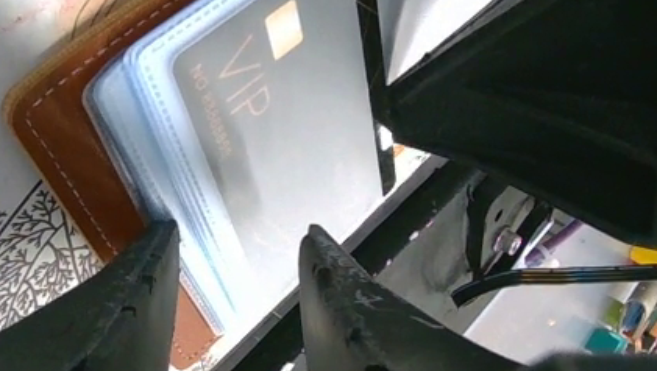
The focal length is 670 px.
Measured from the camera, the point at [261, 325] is 22.3cm away.
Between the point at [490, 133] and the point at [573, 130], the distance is 2.4cm.
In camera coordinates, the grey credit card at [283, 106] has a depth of 15.8cm.
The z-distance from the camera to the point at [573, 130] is 15.4cm.
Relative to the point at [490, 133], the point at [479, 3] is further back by 3.9cm.
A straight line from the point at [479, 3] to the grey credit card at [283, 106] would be 8.9cm long.
